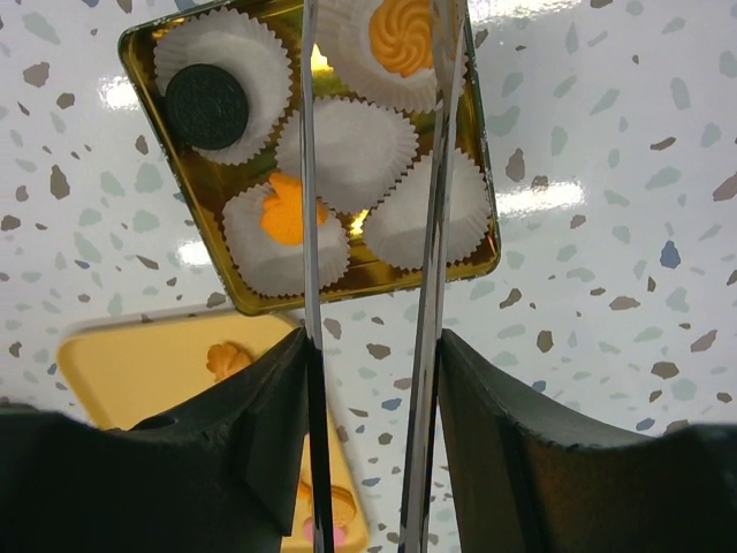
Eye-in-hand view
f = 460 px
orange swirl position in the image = (403, 29)
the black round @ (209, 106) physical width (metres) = 0.044
